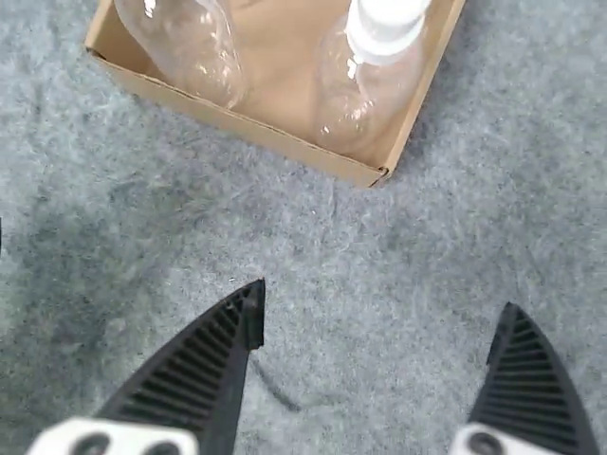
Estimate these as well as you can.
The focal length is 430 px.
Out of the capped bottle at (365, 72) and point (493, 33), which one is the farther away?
Point (493, 33) lies farther out.

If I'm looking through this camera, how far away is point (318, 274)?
Approximately 241 mm.

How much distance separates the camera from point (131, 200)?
About 238 mm.

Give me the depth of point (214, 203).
240 mm.

